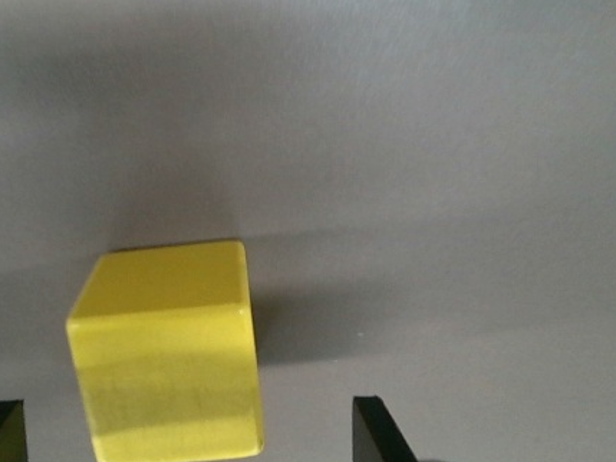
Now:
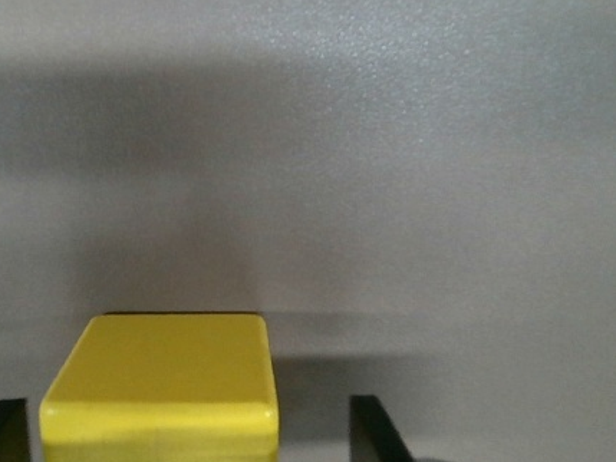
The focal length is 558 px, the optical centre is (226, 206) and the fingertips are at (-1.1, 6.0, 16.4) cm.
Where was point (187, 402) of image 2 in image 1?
[180, 309]
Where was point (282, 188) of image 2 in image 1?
[254, 125]
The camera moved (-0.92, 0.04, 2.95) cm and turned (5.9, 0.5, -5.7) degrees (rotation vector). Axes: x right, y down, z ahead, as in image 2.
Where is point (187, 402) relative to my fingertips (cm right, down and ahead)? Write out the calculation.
Match in image 1: (180, 309)
Lens distortion: small
Corrected for the turn = (180, 309) rotated by (-5.9, -0.5, 5.7) degrees = (161, 364)
Shift in y = 364 − 402 = -38 px
Pixels from centre = 364 − 206 = 158 px
Depth = (focal length × move down − pixels from centre × move ahead) / shift = (558 × 0.04 − 158 × 2.95) / (-38) = (22.32 − 466.1) / (-38) = -443.78 / (-38) = 11.7 cm
Right of the camera = (x − centre x) × depth / focal length = (187 − 226) × 11.7 / 558 = -0.8 cm
Down from the camera = (y − centre y) × depth / focal length = (402 − 206) × 11.7 / 558 = 4.1 cm
From the fingertips = (right, down, depth) − fingertips = (-0.8, 4.1, 11.7) − (-1.1, 6.0, 16.4) = (0.3, -1.9, -4.7) cm
Between the fingers? no
